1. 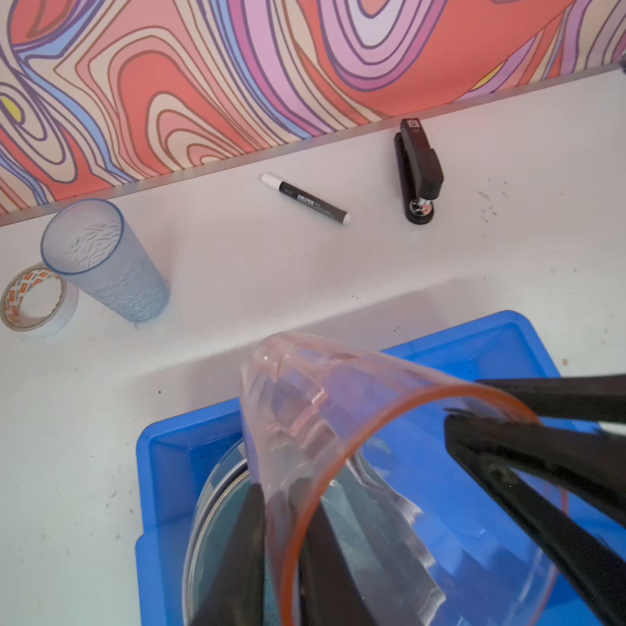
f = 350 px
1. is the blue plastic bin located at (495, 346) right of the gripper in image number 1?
yep
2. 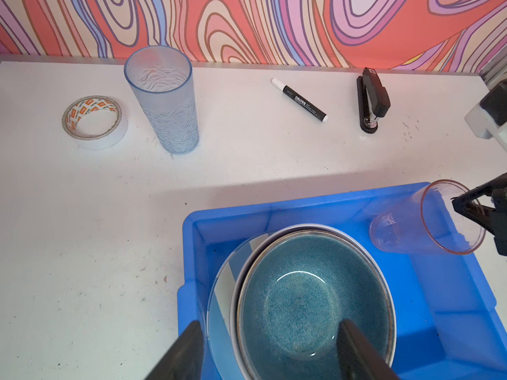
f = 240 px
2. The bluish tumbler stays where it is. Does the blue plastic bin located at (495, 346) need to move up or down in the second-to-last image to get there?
up
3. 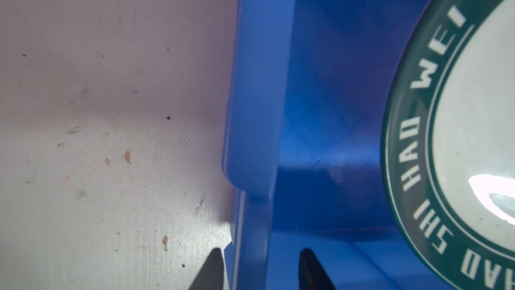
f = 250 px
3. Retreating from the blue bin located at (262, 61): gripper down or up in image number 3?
down
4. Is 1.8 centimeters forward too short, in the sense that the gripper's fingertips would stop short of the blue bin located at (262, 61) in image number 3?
yep
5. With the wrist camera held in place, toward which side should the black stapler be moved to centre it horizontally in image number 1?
left
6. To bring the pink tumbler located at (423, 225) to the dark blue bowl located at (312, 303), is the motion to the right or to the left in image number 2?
left
